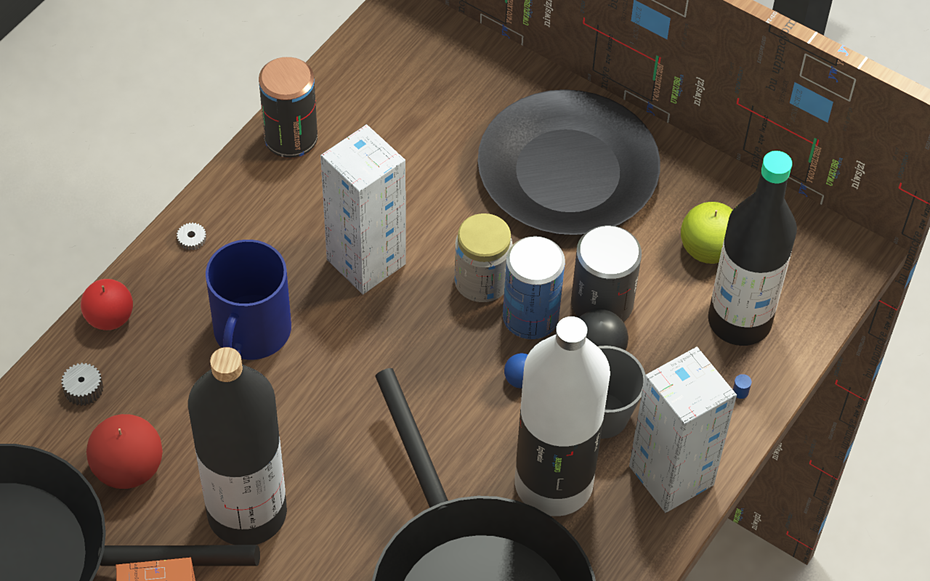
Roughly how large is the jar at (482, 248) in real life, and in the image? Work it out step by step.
Physical span ≈ 10.8 cm
Edge pixels: (474, 301), (488, 214)
Span in the image = sqrt((488 - 474)^2 + (301 - 214)^2) = 88 px
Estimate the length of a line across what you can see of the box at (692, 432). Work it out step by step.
Physical span ≈ 9.6 cm
Edge pixels: (637, 419), (724, 440)
Span in the image = sqrt((724 - 637)^2 + (440 - 419)^2) = 89 px
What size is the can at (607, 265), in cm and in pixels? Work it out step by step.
Physical span ≈ 9.6 cm
Edge pixels: (602, 308), (612, 225)
Span in the image = sqrt((612 - 602)^2 + (308 - 225)^2) = 84 px
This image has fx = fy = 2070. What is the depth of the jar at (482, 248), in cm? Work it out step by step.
Depth = focal length * physical span / span in the image = 2070 * 10.8 / 88 = 254.0 cm
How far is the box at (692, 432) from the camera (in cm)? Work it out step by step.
Depth = focal length * physical span / span in the image = 2070 * 9.6 / 89 = 223.3 cm
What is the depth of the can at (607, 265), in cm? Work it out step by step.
Depth = focal length * physical span / span in the image = 2070 * 9.6 / 84 = 236.6 cm
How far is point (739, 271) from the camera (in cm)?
230.1
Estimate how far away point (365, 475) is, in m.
2.31
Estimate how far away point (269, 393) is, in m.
2.08
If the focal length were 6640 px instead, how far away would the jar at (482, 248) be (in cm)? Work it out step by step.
Depth = focal length * physical span / span in the image = 6640 * 10.8 / 88 = 814.9 cm
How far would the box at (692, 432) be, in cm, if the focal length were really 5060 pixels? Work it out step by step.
Depth = focal length * physical span / span in the image = 5060 * 9.6 / 89 = 545.8 cm
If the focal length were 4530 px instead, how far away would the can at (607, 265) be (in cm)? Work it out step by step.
Depth = focal length * physical span / span in the image = 4530 * 9.6 / 84 = 517.7 cm
